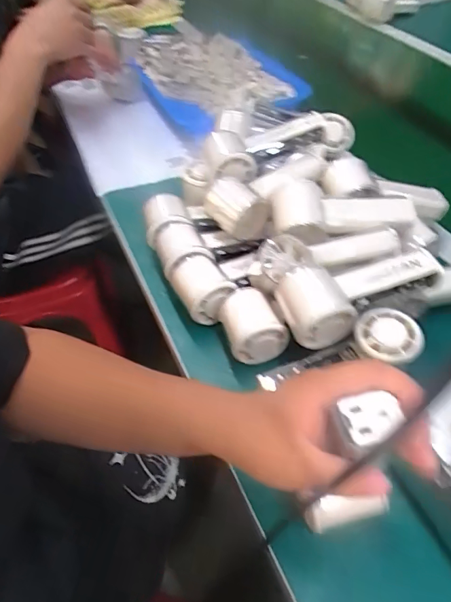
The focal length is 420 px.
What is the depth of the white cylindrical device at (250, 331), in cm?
43.3
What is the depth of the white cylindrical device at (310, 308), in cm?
39.4
